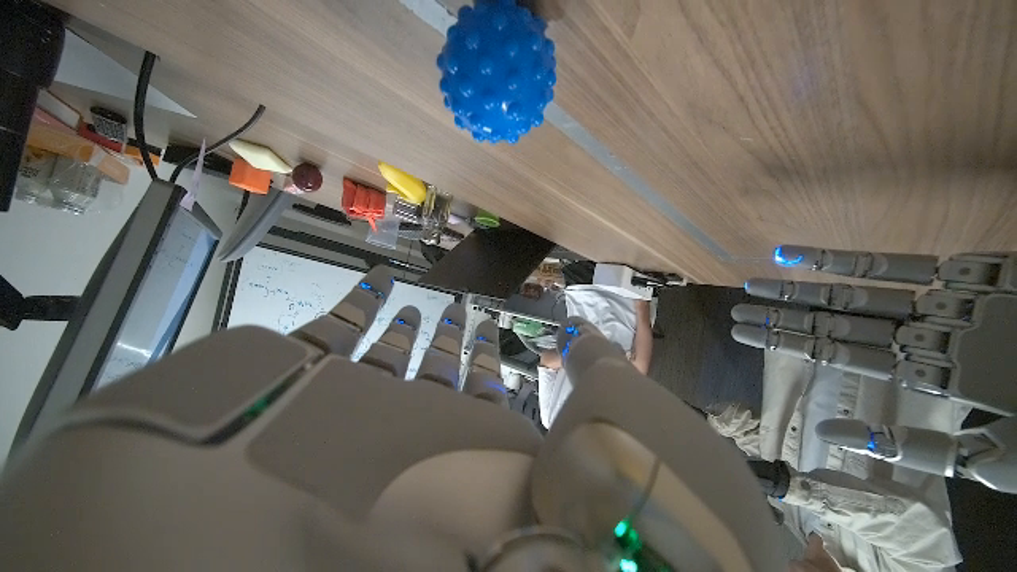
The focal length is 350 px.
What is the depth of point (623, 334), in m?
1.68
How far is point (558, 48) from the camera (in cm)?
20.2
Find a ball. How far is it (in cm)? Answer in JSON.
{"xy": [496, 57], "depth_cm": 16.2}
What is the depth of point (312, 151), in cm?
60.8
